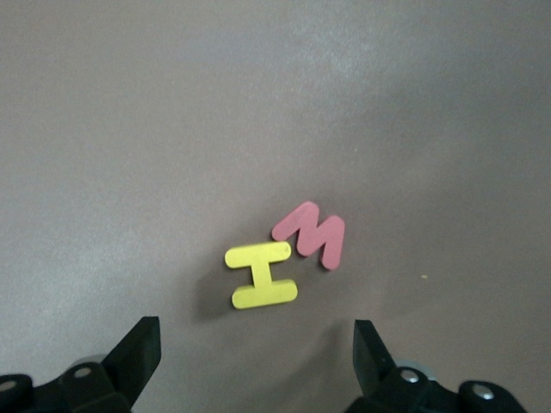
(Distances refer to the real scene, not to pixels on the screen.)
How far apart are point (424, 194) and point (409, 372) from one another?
9.0 centimetres

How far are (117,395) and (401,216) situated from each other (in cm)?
13.8

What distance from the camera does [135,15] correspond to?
0.16m

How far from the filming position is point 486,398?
92 millimetres

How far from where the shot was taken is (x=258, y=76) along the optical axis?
0.525 feet

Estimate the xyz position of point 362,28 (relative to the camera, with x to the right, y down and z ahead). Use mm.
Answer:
(40, -87, 159)

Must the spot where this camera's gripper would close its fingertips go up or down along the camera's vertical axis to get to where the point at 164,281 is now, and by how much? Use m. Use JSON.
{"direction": "up", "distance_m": 0.026}

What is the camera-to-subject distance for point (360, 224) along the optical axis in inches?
6.52

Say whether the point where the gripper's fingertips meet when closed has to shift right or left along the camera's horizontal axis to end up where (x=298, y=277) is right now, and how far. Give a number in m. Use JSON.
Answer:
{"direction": "right", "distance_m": 0.020}

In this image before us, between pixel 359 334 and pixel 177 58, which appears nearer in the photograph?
pixel 359 334

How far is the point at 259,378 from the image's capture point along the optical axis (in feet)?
0.56

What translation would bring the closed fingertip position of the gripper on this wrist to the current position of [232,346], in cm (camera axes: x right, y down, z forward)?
(-1.3, 0.7, 0.5)

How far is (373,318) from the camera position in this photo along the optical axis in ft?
0.56

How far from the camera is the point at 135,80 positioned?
15.9cm

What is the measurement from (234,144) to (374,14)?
0.301 feet

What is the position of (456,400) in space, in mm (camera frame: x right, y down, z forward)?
(54, 57, 99)

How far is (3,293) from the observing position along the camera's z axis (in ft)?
0.55

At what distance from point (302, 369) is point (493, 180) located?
136 millimetres

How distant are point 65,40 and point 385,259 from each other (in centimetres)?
18.8

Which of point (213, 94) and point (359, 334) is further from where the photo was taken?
point (213, 94)

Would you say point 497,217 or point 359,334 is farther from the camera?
point 497,217

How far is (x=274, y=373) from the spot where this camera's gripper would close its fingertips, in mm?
24

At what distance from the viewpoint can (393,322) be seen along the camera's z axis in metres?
0.17

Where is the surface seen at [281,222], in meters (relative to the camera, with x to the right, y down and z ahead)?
(0.002, 0.006, 0.158)
